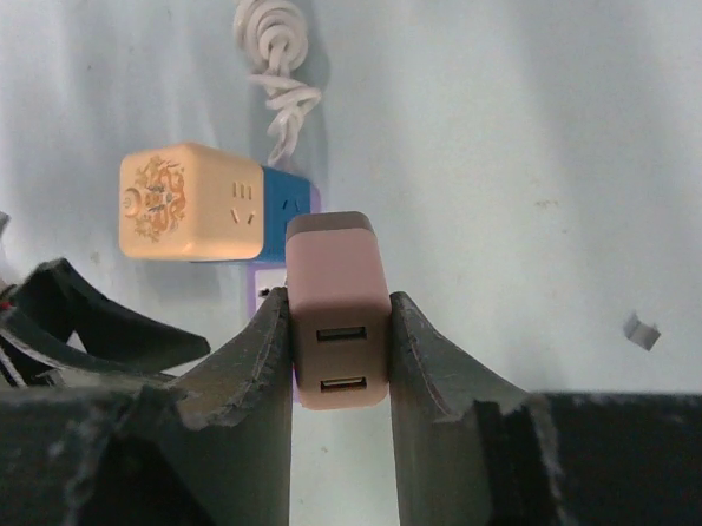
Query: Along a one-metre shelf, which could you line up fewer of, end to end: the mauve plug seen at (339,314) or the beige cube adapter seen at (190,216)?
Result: The beige cube adapter.
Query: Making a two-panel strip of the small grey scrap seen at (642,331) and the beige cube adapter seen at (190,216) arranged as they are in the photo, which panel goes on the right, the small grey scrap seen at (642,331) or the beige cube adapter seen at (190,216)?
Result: The small grey scrap.
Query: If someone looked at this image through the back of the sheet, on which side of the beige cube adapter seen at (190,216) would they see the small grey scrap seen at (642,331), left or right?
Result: Left.
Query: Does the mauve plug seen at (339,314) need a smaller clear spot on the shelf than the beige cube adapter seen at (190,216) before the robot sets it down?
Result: Yes.
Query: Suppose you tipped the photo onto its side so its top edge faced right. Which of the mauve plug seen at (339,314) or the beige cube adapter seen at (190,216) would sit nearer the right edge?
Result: The beige cube adapter.
